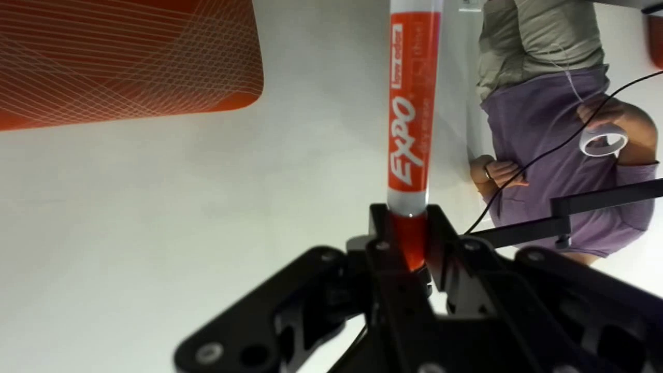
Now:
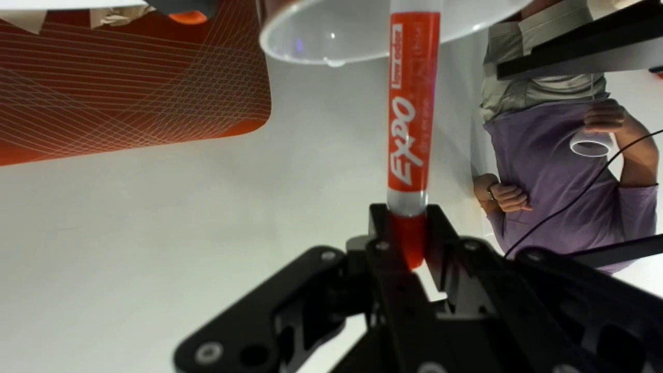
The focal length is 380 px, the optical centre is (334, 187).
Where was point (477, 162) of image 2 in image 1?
[473, 146]
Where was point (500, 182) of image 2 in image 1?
[496, 159]
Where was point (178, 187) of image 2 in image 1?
[169, 163]
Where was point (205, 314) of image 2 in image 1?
[197, 294]
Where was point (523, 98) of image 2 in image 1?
[520, 72]
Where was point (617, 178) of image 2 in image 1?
[616, 156]
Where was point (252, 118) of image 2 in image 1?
[244, 91]
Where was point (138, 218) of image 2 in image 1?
[128, 193]
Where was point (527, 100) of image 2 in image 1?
[523, 74]
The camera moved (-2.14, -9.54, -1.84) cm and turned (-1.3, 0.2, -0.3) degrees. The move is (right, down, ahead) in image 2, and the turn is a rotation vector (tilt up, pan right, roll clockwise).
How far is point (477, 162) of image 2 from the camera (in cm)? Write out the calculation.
Match in image 1: (473, 146)
Lens distortion: small
With the camera's turn undone = (473, 146) rotated by (1.3, -0.2, 0.3) degrees = (472, 138)
Parallax in y = 138 - 162 = -24 px
Pixels from centre = 138 - 187 = -49 px
Depth = (focal length * move down - pixels from centre * move ahead) / parallax = (380 * (-9.54) - (-49) * (-1.84)) / (-24) = (-3625.2 - 90.16) / (-24) = -3715.36 / (-24) = 154.8 cm
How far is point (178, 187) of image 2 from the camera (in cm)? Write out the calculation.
Match in image 1: (169, 163)
Lens distortion: small
With the camera's turn undone = (169, 163) rotated by (1.3, -0.2, 0.3) degrees = (167, 153)
Parallax in y = 153 - 187 = -34 px
Pixels from centre = 153 - 187 = -34 px
Depth = (focal length * move down - pixels from centre * move ahead) / parallax = (380 * (-9.54) - (-34) * (-1.84)) / (-34) = (-3625.2 - 62.56) / (-34) = -3687.76 / (-34) = 108.5 cm
